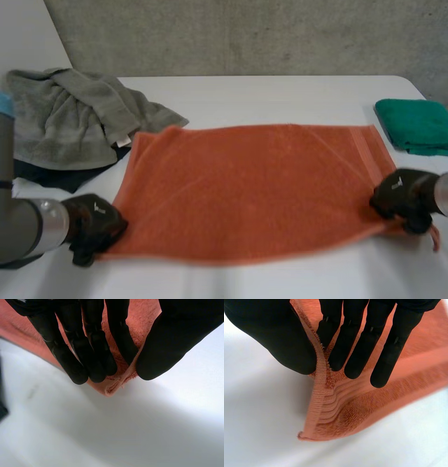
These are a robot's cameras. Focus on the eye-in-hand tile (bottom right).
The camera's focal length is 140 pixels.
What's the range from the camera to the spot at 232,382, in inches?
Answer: 6.1 inches
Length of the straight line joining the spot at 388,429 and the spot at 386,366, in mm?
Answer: 129 millimetres
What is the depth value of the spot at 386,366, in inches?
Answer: 4.7 inches
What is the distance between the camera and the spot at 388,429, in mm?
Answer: 211 millimetres
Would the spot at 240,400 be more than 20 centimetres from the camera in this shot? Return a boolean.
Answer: False
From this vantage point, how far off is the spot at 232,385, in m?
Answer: 0.154 metres
